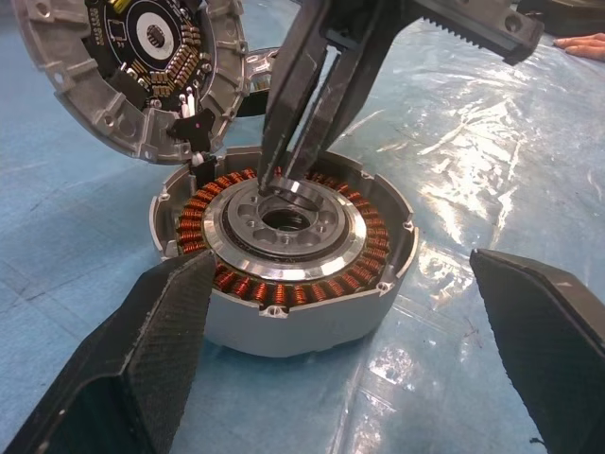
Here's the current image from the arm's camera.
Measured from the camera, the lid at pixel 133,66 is 12.5 centimetres away.
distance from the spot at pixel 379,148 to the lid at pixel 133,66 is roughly 16.3 centimetres
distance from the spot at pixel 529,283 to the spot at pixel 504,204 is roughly 15.9 centimetres
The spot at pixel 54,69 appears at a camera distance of 10.1 centimetres.
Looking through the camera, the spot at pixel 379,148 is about 24.7 centimetres away.
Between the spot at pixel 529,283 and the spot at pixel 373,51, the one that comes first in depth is the spot at pixel 529,283.
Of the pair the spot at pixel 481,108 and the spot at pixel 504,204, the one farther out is the spot at pixel 481,108.
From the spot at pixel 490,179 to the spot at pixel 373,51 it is 14.8 centimetres.
